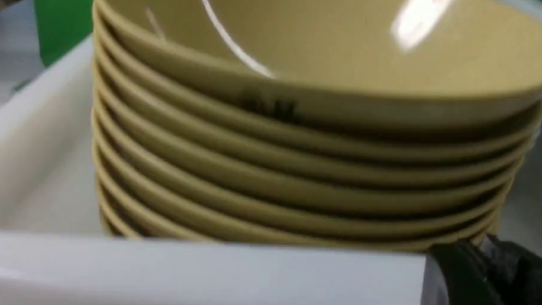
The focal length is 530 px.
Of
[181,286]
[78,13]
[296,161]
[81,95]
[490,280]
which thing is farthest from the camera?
[78,13]

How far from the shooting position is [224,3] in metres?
0.332

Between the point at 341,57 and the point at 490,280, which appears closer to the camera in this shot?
the point at 490,280

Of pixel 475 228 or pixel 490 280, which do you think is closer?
pixel 490 280

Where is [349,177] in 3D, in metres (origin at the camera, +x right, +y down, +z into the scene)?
(0.028, 0.009, 0.192)

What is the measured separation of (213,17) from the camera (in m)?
0.328

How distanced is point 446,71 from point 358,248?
15.8cm

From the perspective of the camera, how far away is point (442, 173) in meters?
0.201

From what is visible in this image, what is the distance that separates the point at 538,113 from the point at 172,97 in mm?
153

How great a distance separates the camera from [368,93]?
0.179m

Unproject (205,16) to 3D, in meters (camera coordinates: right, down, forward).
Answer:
(-0.040, -0.082, 0.323)

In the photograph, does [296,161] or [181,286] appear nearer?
[181,286]

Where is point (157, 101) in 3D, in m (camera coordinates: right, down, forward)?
(-0.043, -0.019, 0.203)

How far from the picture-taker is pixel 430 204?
0.206m

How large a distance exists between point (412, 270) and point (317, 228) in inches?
1.65

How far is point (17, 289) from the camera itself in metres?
0.157

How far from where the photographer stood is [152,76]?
20.0cm

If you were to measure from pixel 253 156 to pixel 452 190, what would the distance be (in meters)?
0.079

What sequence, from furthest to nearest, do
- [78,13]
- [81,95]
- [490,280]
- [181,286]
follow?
[78,13]
[81,95]
[181,286]
[490,280]

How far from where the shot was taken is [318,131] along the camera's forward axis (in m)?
0.189

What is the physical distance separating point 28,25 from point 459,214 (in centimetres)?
85.7

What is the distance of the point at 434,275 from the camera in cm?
11.3

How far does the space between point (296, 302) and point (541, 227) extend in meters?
0.346
